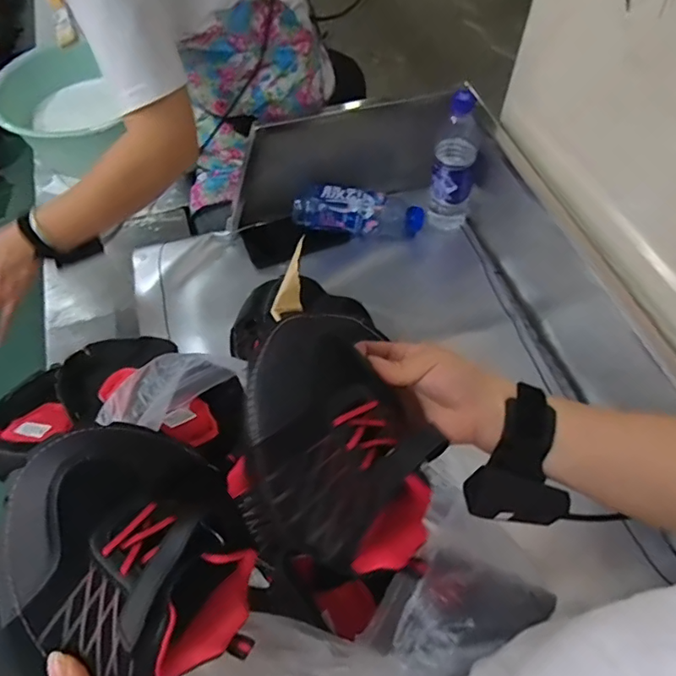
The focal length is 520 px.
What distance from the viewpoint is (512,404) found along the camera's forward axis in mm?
385

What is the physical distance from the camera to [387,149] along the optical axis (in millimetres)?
830

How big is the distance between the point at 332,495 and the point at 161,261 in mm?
628

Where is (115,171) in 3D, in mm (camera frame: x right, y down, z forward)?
(-273, -204, 639)

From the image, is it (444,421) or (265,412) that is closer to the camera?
(265,412)

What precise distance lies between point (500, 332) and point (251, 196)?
0.448m

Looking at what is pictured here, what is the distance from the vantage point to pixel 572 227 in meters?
0.616

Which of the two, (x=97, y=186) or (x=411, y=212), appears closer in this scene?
(x=97, y=186)

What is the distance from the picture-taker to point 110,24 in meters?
0.560

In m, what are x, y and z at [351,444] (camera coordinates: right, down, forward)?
(0.008, 0.067, 0.327)

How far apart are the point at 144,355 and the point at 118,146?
26.7 cm

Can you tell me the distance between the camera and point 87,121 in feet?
3.365

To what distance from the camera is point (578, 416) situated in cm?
37.3

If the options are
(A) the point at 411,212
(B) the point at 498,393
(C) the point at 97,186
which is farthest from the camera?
(A) the point at 411,212

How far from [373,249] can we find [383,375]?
0.496 metres

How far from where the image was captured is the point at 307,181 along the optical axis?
87.5 cm

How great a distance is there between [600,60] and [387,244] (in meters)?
0.397

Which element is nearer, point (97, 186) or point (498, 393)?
point (498, 393)

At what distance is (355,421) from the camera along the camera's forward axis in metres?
0.339

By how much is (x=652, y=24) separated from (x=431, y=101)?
31.2cm

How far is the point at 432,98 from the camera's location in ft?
2.397

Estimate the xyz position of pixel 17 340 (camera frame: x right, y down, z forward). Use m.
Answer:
(-0.487, 0.003, 0.791)

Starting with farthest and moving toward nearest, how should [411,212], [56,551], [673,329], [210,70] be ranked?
[411,212], [210,70], [673,329], [56,551]
